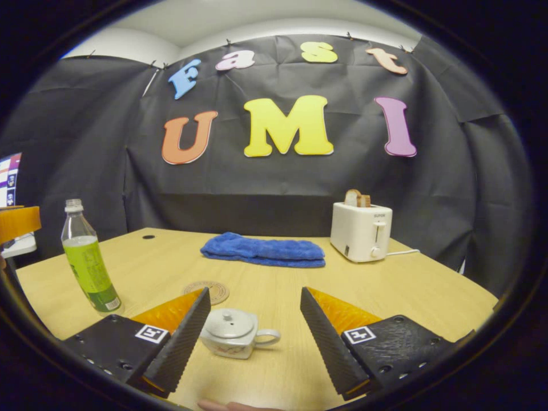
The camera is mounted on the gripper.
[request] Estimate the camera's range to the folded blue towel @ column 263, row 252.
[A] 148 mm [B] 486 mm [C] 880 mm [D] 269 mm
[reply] [B]
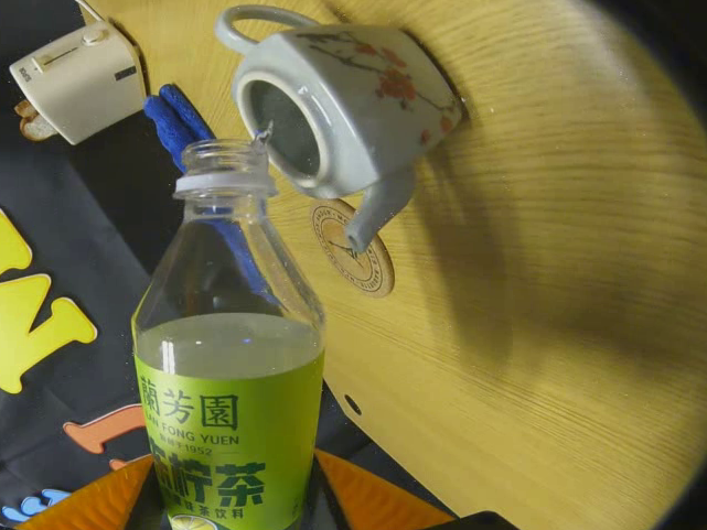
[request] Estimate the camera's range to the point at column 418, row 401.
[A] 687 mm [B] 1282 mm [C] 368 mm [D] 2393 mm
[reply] [C]
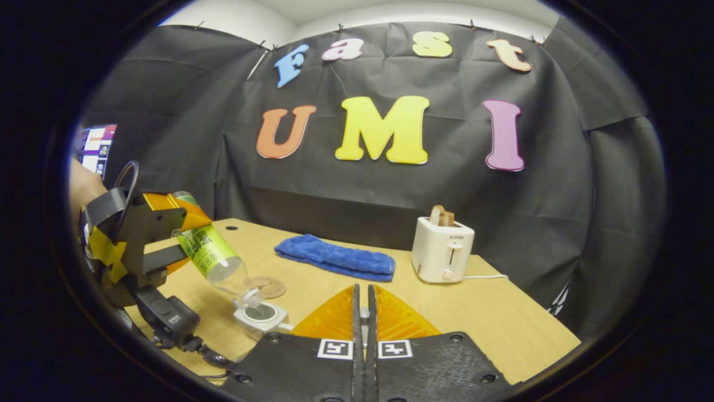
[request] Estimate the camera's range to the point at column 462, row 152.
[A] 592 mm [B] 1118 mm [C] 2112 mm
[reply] [A]
